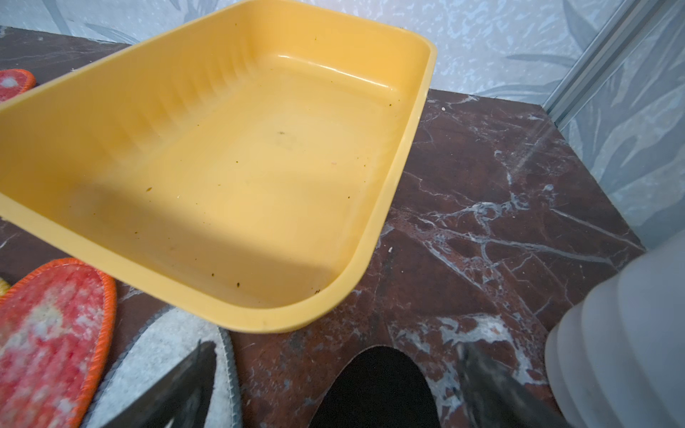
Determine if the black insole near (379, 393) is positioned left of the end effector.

no

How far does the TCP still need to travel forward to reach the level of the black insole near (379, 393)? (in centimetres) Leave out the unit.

2

